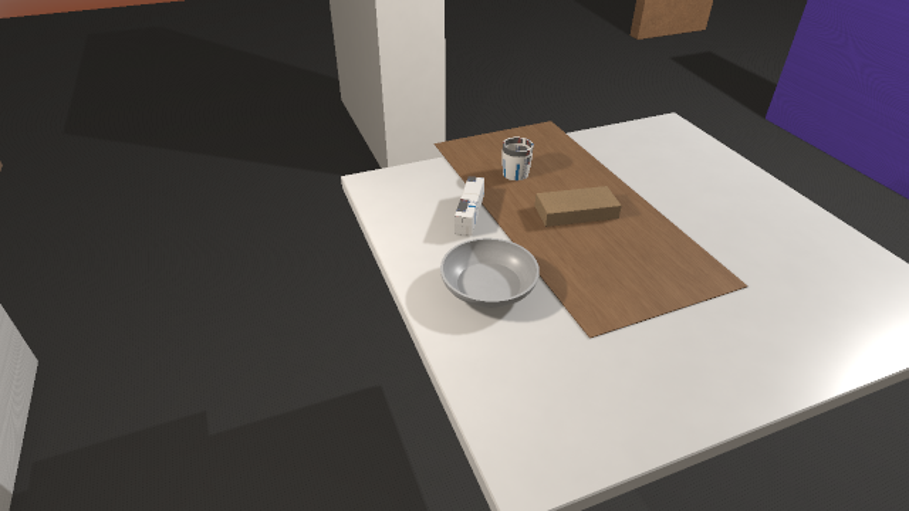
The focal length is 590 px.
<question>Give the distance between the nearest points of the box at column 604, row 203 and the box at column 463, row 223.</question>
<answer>9.2 cm</answer>
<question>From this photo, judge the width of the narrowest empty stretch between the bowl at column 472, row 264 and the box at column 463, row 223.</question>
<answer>5.3 cm</answer>
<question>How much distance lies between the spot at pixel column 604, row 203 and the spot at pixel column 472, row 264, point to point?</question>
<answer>26.2 cm</answer>
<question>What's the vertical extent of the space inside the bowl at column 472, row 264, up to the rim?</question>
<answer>2.9 cm</answer>
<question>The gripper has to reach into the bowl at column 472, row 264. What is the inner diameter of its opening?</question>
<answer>13.4 cm</answer>
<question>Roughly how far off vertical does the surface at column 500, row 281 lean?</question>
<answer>90 deg</answer>
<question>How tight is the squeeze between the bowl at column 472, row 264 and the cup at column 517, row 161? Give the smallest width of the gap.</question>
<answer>22.5 cm</answer>
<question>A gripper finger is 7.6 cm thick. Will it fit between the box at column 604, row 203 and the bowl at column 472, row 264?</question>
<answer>yep</answer>
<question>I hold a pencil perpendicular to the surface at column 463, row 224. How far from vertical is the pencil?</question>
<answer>89 deg</answer>
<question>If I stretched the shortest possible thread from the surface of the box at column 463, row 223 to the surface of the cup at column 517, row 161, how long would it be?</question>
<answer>7.0 cm</answer>
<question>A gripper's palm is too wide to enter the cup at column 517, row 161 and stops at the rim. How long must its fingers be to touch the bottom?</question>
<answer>5.9 cm</answer>
